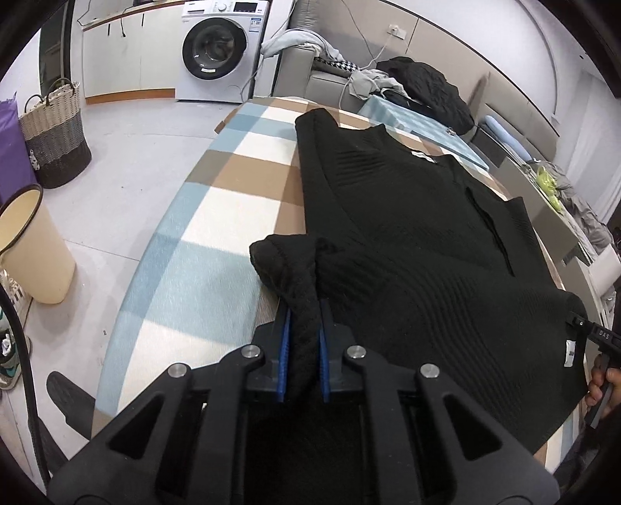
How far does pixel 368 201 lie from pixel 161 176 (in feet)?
2.965

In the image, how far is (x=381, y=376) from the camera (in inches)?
2.53

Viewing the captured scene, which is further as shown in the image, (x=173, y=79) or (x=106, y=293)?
(x=173, y=79)

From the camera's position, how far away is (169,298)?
4.69 inches

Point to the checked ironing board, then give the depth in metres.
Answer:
(217,217), 0.167 metres

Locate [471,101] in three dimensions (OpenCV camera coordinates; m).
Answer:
(1.573, -1.339, 1.552)

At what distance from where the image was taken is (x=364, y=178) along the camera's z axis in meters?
0.235

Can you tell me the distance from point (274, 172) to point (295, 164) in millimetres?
29

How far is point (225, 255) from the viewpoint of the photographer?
149 millimetres

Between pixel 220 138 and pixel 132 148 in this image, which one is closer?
pixel 220 138

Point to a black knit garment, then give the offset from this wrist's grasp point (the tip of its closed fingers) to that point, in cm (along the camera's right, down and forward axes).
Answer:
(408, 217), offset (9.5, -5.9, 7.5)

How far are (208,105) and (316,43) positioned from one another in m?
0.810

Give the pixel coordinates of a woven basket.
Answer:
(54,131)

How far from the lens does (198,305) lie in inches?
4.81

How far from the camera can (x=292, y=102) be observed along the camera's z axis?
1.233 feet

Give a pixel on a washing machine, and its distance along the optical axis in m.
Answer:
[217, 51], 1.085 m

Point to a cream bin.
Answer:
(30, 248)

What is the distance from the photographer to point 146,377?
87mm

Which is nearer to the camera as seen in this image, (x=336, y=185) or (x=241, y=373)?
(x=241, y=373)

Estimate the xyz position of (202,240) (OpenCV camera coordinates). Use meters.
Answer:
(-0.069, -0.002, 0.151)

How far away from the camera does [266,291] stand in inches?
5.55

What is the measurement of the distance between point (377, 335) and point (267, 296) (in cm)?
7.1
